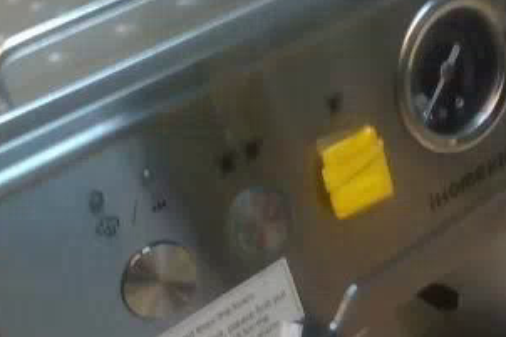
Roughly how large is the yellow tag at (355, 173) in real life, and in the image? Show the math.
True size ≈ 2.1 cm
Opposite edges: (343, 136), (368, 208)
Size in pixels = sqrt((368 - 343)^2 + (208 - 136)^2) = 76 px
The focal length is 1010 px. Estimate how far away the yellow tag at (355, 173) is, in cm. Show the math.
Depth = focal length * true size / size in pixels = 1010 * 2.1 / 76 = 27.9 cm
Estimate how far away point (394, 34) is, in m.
0.27
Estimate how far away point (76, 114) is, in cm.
21.6
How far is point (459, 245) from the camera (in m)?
0.31
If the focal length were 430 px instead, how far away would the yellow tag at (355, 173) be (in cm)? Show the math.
Depth = focal length * true size / size in pixels = 430 * 2.1 / 76 = 11.9 cm
